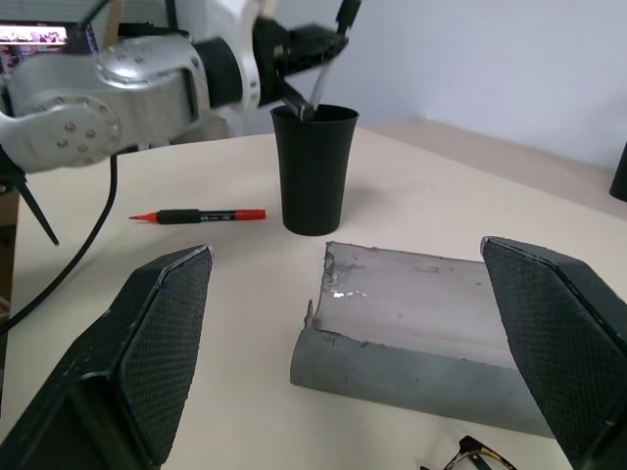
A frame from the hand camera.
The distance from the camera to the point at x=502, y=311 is 90 mm.
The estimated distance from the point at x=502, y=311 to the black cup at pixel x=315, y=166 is 269 mm.
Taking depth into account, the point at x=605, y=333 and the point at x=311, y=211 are 317 mm apart.
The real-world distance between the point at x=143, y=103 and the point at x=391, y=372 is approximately 222 mm.
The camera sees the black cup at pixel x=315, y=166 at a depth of 345 mm.
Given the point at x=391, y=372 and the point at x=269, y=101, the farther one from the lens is the point at x=269, y=101.
